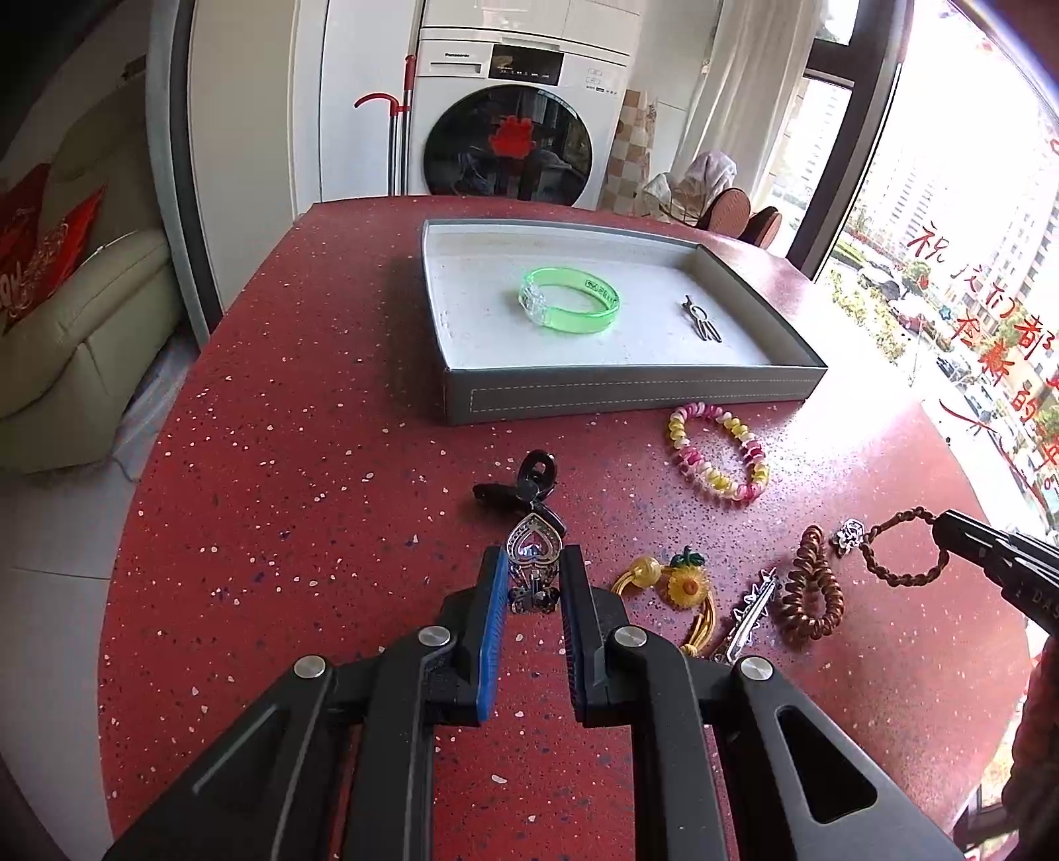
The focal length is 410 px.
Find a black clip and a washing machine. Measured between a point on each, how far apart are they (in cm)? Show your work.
Black clip: at (535, 482), depth: about 17.4 cm
Washing machine: at (516, 118), depth: about 84.6 cm
Difference across the image: about 93.4 cm
Depth difference = 84.6 - 17.4 = 67.2 cm
Distance = sqrt(difference across the image^2 + depth difference^2) = sqrt(93.4^2 + 67.2^2) = 115.1 cm
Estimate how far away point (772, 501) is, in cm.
20.9
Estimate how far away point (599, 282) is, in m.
0.297
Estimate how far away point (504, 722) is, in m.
0.124
